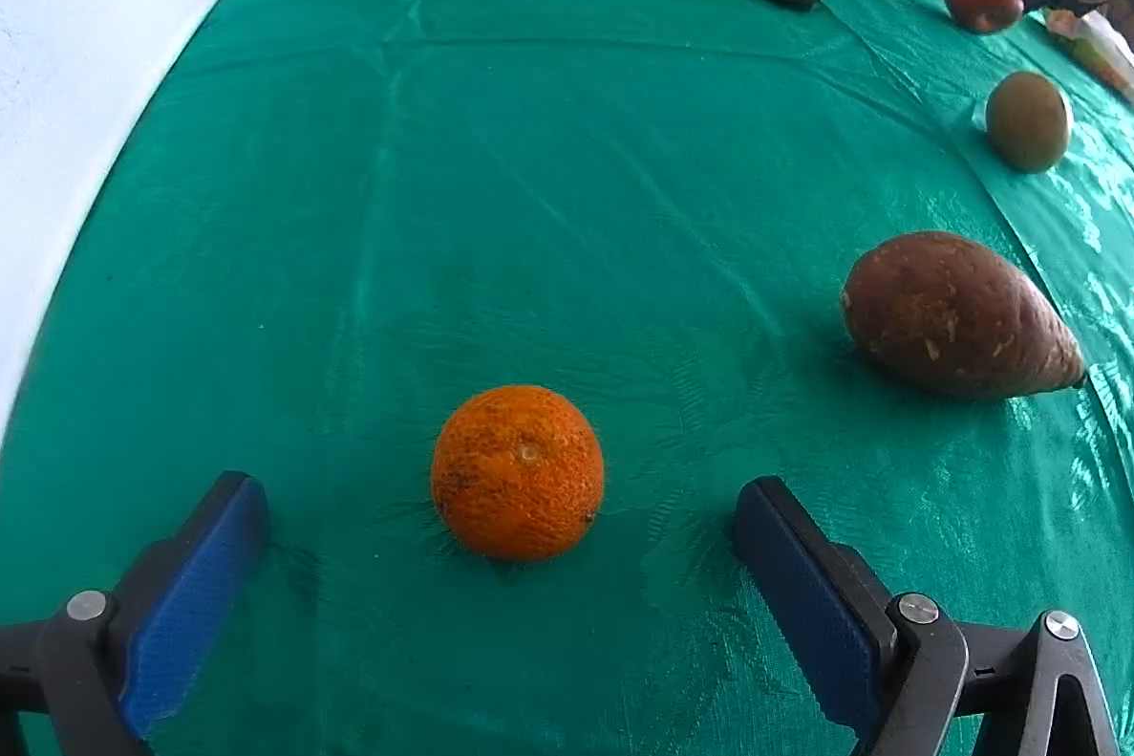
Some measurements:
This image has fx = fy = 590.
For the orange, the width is 1.2 inches.
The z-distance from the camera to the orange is 3.7 inches.
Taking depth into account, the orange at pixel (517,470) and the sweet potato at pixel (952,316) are 4.1 inches apart.
